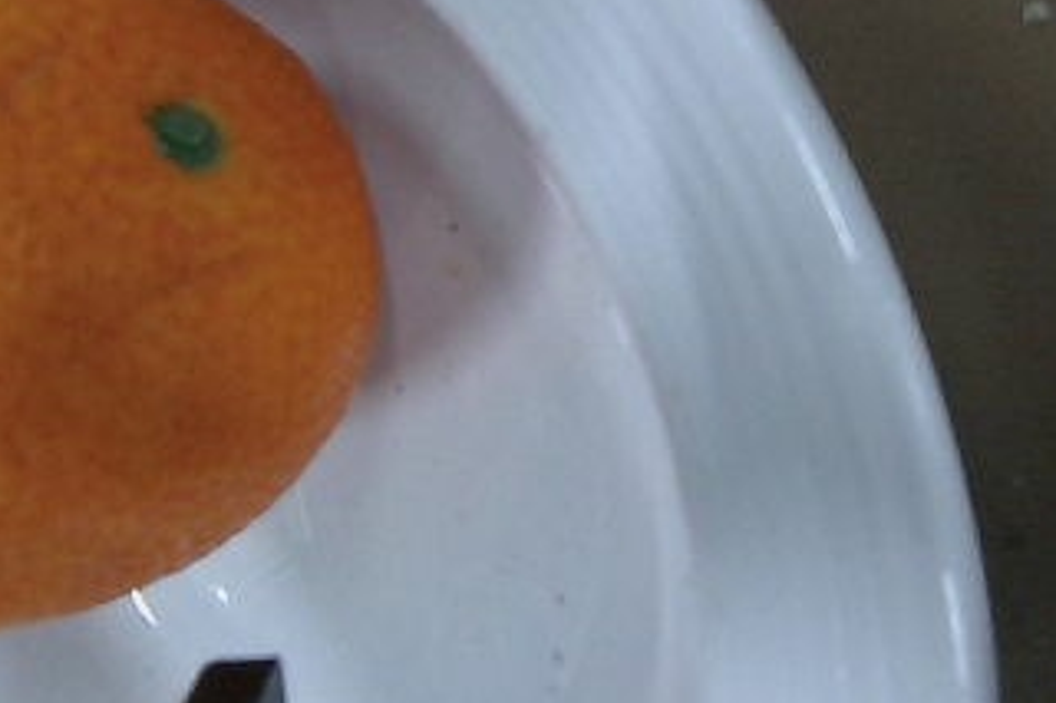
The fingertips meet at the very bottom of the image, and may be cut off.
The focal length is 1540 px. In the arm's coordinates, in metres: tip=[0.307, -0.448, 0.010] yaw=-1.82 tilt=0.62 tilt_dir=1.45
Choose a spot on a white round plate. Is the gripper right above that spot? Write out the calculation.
White round plate: pixel (612, 595)
Where the gripper would land: (736, 684)
Gap right in the image ≈ -0.020 m
Gap up in the image ≈ 0.002 m
Image right, in the arm's axes = (cos(yaw), sin(yaw)) = (cos(-1.82), sin(-1.82)) = (-0.247, -0.969)
Image up, in the arm's axes = (-sin(yaw), cos(yaw)) = (0.969, -0.247)
Move = gap right × image right + gap up × image up = -0.020 × (-0.247, -0.969) + 0.002 × (0.969, -0.247) = (0.007, 0.019) m
New position = tip + move = (0.307, -0.448) + (0.007, 0.019) = (0.314, -0.429) m
Distance to move = √(0.007² + 0.019²) = 0.02025 m
Lined up (within 0.02 m)? 0.02025 ≥ 0.02, so no
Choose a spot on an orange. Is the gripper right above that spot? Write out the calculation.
Orange: pixel (34, 288)
Where the gripper would land: (736, 684)
Gap right in the image ≈ -0.046 m
Gap up in the image ≈ 0.048 m
Image right, in the arm's axes = (cos(yaw), sin(yaw)) = (cos(-1.82), sin(-1.82)) = (-0.247, -0.969)
Image up, in the arm's axes = (-sin(yaw), cos(yaw)) = (0.969, -0.247)
Move = gap right × image right + gap up × image up = -0.046 × (-0.247, -0.969) + 0.048 × (0.969, -0.247) = (0.058, 0.033) m
New position = tip + move = (0.307, -0.448) + (0.058, 0.033) = (0.365, -0.415) m
Distance to move = √(0.058² + 0.033²) = 0.067 m
Lined up (within 0.02 m)? 0.067 ≥ 0.02, so no
